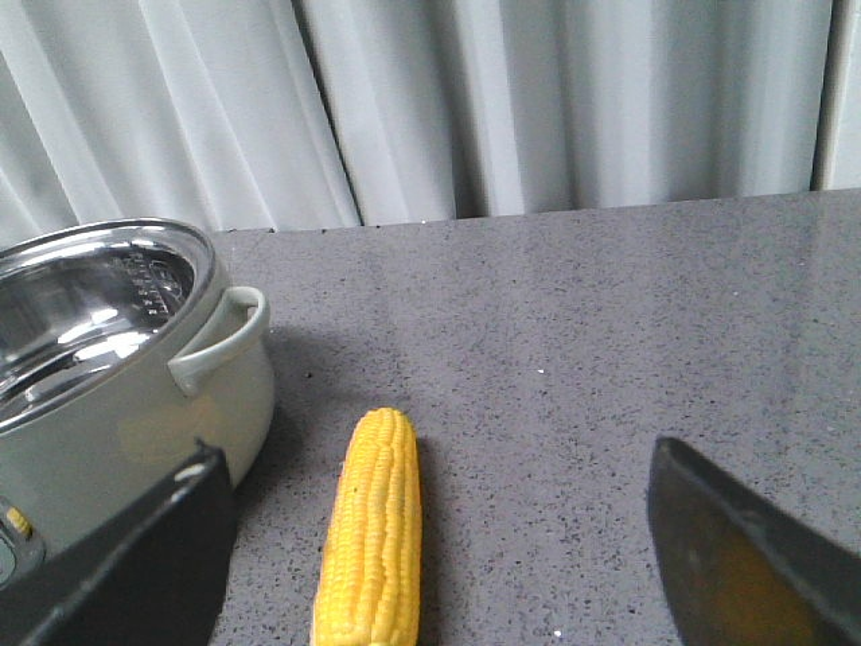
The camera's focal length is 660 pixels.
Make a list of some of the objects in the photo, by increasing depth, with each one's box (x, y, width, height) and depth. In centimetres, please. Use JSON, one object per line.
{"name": "yellow corn cob", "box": [311, 408, 110, 238], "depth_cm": 29.5}
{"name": "gray metal pot", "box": [0, 219, 273, 365], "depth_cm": 49.9}
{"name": "white curtain", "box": [0, 0, 831, 245], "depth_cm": 67.5}

